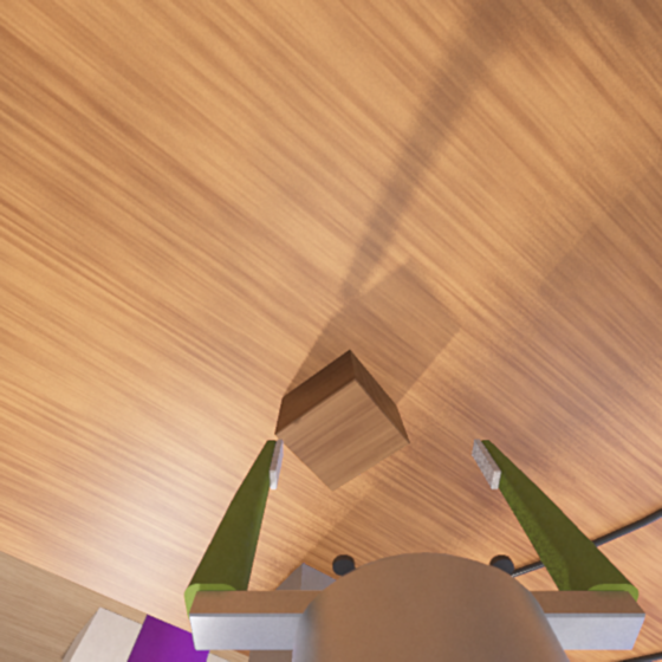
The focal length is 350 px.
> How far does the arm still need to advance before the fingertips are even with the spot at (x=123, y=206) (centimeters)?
That'd be 4 cm.
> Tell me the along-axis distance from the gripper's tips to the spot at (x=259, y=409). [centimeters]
That'd be 4 cm.
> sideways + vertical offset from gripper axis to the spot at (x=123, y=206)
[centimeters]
Move 11 cm left and 10 cm up to align with the spot at (x=123, y=206).
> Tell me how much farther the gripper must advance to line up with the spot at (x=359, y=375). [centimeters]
About 2 cm, forward only.
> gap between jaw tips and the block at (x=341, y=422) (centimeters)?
The fingertips are 2 cm from the block at (x=341, y=422).
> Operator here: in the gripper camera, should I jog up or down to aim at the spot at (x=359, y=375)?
In the picture, up.
